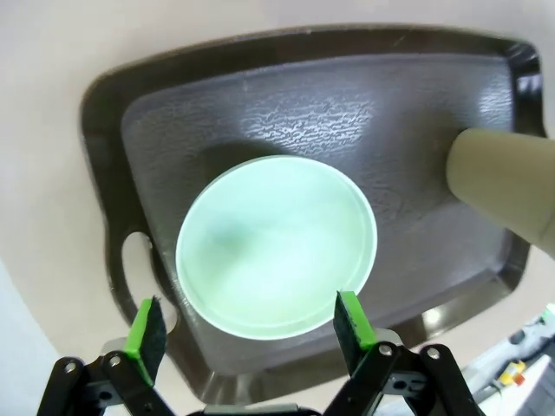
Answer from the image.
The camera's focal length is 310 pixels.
As seen in the photo, which lies farther from the camera: pixel x=50, y=303 or pixel x=298, y=373?
A. pixel x=298, y=373 B. pixel x=50, y=303
A.

Work out how far pixel x=516, y=185 is from the camera's viewpoint.
A. 15.9 cm B. 30.6 cm
A.

what is distance of pixel x=209, y=233 to the camera
A. 20.4 cm B. 34.4 cm
A.

How far would I have to move to get from pixel x=80, y=29 to pixel x=479, y=193 in a straight line?
A. 30.4 cm B. 64.9 cm
A.

distance camera pixel x=325, y=61
A. 39.7 cm B. 19.2 cm
B.

